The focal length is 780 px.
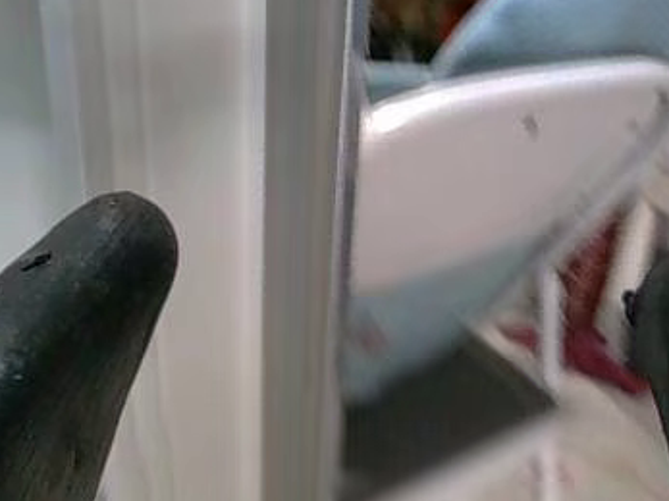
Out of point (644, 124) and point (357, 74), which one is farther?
point (644, 124)

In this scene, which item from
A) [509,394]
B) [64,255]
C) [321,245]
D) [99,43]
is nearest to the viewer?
[64,255]

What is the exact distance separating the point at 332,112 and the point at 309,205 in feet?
0.13

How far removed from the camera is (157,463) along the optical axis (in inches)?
12.43

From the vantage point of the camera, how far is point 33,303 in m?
0.07

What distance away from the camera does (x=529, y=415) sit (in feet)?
2.42

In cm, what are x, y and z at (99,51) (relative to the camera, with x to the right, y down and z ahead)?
(-7.0, -5.9, 23.2)

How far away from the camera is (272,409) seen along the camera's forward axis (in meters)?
0.36

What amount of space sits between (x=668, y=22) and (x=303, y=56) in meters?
0.35

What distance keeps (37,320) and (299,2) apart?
0.23 m

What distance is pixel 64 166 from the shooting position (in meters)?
0.24

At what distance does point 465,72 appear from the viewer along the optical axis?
1.785 ft

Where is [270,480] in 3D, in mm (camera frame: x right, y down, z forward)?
(-30, 110, 376)

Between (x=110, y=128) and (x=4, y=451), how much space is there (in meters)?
0.20

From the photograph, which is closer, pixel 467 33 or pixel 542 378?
pixel 467 33

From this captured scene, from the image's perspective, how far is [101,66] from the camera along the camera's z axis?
9.23 inches

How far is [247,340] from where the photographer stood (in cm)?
33.5
